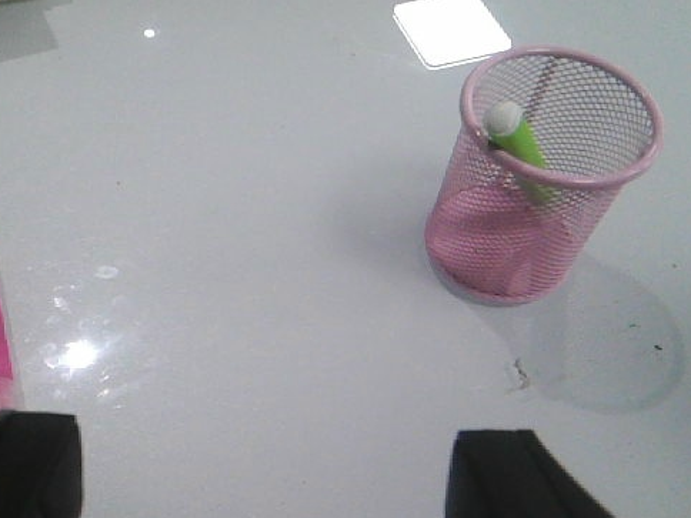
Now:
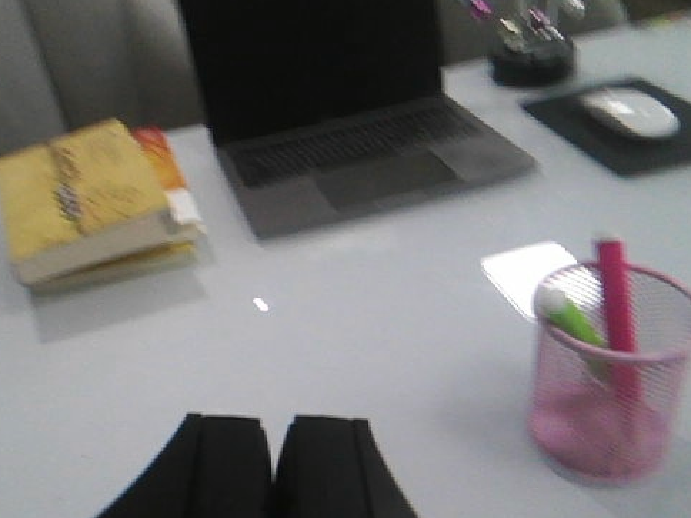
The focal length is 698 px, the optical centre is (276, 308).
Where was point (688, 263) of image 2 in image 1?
[635, 48]
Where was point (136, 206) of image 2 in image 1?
out of view
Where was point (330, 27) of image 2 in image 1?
out of view
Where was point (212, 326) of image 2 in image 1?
[66, 90]
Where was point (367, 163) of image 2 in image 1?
out of view
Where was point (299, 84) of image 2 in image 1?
out of view
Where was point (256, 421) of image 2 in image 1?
on the gripper
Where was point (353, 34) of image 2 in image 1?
out of view
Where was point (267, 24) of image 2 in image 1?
out of view
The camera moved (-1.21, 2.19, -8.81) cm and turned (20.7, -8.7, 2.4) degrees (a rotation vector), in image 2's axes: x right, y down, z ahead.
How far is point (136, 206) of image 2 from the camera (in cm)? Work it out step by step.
Same point in image 1: out of view, so can't triangulate
Depth ≈ 61.8 cm
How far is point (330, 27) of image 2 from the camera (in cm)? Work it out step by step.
Same point in image 1: out of view, so can't triangulate
Depth ≈ 81.1 cm
